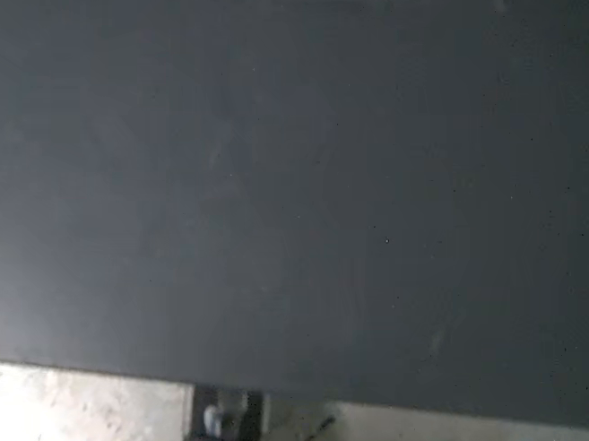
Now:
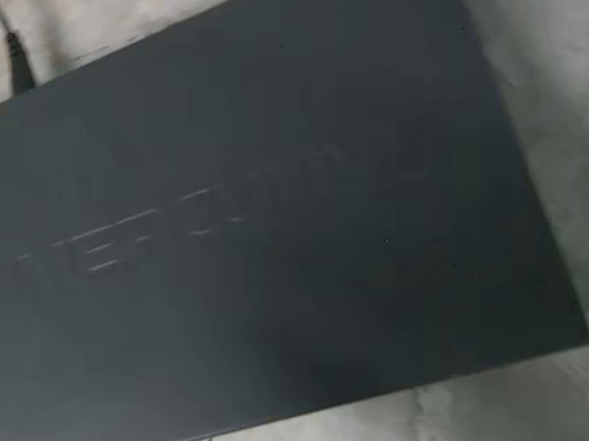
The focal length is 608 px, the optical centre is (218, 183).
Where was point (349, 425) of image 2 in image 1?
out of view
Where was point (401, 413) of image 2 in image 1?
out of view
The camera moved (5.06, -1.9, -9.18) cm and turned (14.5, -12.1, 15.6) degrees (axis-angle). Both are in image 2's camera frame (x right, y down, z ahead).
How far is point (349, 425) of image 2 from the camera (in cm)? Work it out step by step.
In image 1: out of view, so can't triangulate
Depth by eye ≈ 16.0 cm
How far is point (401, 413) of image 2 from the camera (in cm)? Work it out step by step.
In image 1: out of view, so can't triangulate
Depth by eye ≈ 15.6 cm
